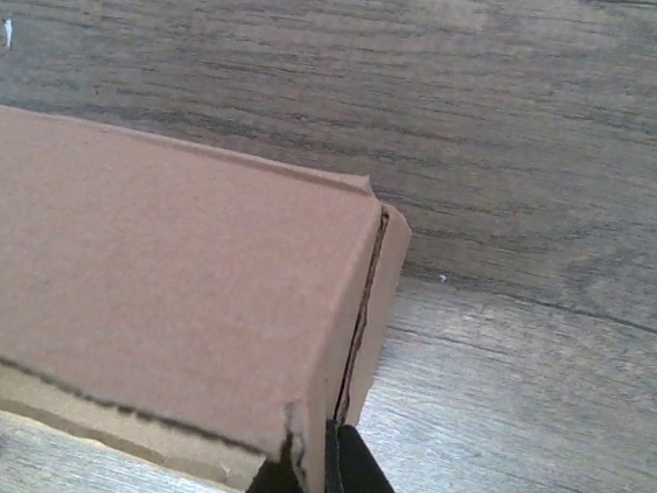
The depth of the spot at [268, 470] is 2.9 inches.
The distance separating the spot at [564, 256] and the spot at [246, 138] is roughly 4.8 inches.
Of the pair the spot at [68, 59] and the spot at [557, 246], the one farther out is the spot at [68, 59].
The distance between the lens and the spot at [246, 138] is 8.0 inches.
